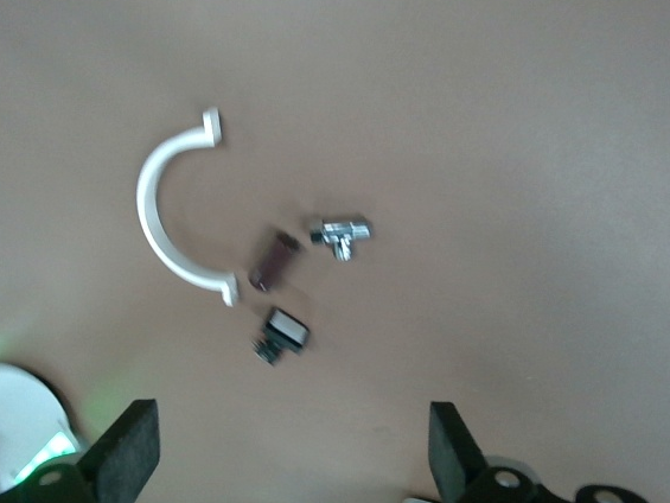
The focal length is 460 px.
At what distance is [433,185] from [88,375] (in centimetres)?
49.5

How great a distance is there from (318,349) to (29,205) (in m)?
0.365

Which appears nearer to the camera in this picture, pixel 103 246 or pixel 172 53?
pixel 172 53

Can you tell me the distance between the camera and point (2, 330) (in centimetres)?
57.6

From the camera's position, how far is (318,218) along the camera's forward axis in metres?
0.472

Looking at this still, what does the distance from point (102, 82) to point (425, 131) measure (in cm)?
31.8

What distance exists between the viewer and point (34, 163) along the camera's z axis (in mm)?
484

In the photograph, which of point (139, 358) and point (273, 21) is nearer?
point (273, 21)

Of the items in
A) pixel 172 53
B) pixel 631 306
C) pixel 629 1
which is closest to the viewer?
pixel 629 1

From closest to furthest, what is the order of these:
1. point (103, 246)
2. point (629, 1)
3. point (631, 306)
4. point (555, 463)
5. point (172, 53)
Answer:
1. point (629, 1)
2. point (172, 53)
3. point (631, 306)
4. point (103, 246)
5. point (555, 463)

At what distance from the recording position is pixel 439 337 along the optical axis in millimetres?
507

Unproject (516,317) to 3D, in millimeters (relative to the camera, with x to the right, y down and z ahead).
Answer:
(191, 69, 487)

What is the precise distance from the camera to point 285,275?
0.500 metres

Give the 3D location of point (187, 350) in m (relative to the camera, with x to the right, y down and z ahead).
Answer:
(-0.179, 0.121, 0.553)

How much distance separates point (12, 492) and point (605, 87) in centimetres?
46.9

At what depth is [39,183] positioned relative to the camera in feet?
1.617

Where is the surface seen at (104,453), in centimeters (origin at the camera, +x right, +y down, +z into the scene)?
(-6.0, 5.3, 11.7)

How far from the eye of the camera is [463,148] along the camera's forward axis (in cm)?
43.0

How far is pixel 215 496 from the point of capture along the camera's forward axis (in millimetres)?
643

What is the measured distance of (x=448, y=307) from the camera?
492 mm

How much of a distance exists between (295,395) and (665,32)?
20.00 inches

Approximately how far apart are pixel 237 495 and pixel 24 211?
0.462 m
